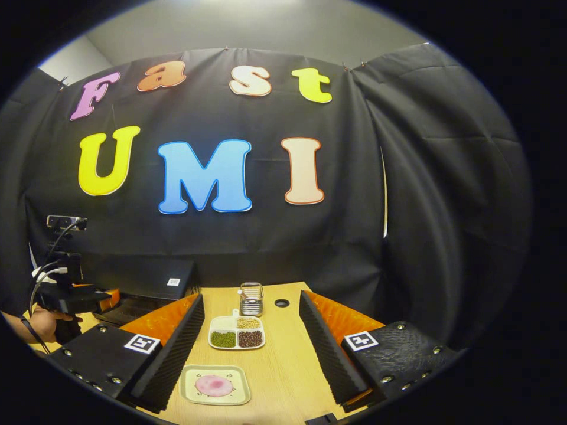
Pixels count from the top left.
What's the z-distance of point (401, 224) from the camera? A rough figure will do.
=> Approx. 64 centimeters
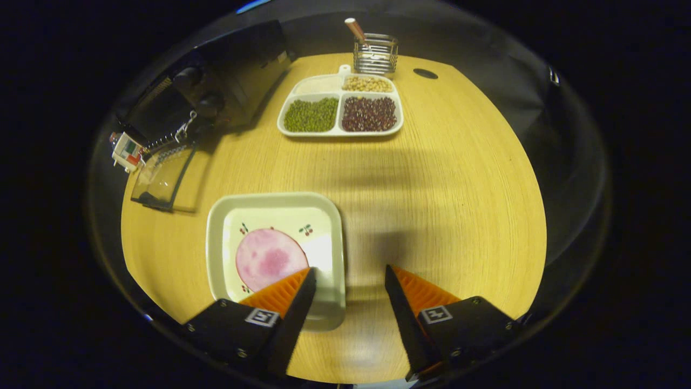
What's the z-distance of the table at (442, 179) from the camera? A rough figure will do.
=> Approx. 16 centimeters
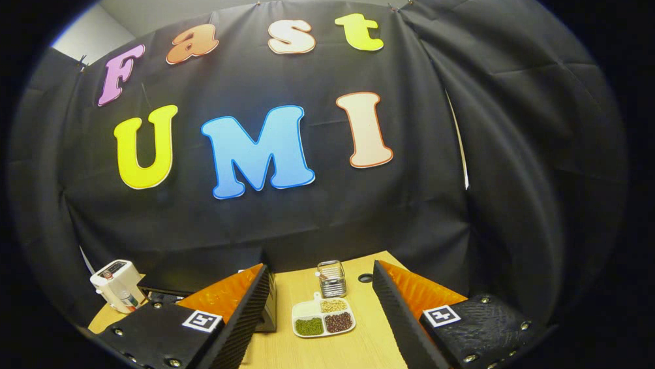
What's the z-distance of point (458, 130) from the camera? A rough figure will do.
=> Approx. 65 centimeters
